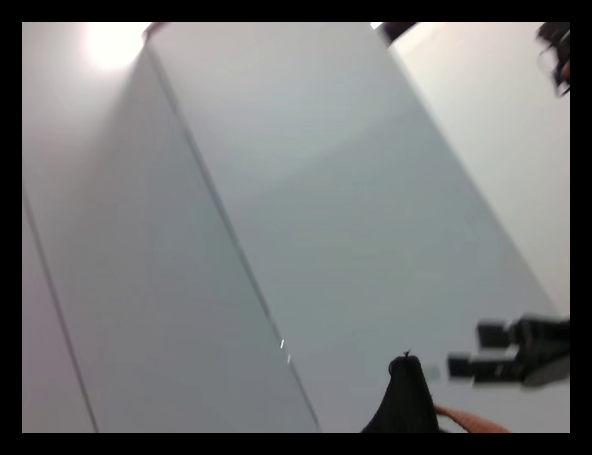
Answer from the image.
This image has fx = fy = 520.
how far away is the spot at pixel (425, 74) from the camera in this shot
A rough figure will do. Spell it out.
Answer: two hundred ninety-six centimetres
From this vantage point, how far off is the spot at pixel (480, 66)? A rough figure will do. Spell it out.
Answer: two hundred seventy-eight centimetres
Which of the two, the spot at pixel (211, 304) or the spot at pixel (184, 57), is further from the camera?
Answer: the spot at pixel (184, 57)
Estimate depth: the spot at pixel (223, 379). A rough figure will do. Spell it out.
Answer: seventy-one centimetres
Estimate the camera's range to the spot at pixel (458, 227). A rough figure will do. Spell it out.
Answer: seventy-eight centimetres
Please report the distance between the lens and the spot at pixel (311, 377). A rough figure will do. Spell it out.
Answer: eighty-four centimetres
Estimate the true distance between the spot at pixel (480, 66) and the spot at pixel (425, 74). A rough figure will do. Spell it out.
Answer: thirty centimetres
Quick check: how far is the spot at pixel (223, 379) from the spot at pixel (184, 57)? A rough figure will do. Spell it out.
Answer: sixty-three centimetres
